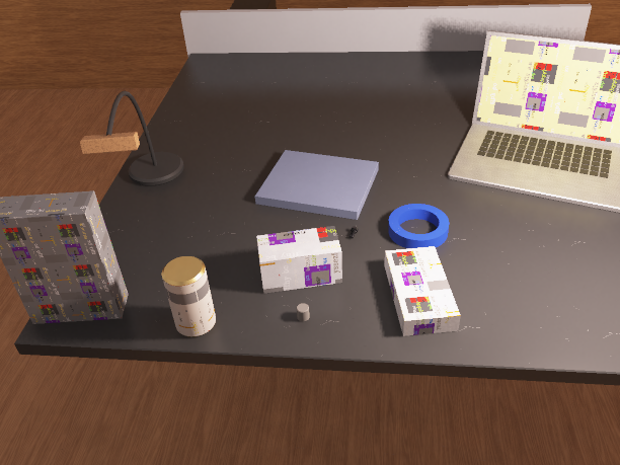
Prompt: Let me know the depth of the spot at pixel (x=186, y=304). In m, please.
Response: approx. 0.94 m

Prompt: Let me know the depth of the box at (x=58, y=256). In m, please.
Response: approx. 0.94 m

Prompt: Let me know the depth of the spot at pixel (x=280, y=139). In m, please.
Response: approx. 1.46 m

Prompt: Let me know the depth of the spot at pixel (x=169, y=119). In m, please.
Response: approx. 1.56 m

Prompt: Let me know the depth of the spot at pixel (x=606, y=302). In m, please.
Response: approx. 1.01 m

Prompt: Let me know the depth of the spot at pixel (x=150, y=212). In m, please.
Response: approx. 1.26 m

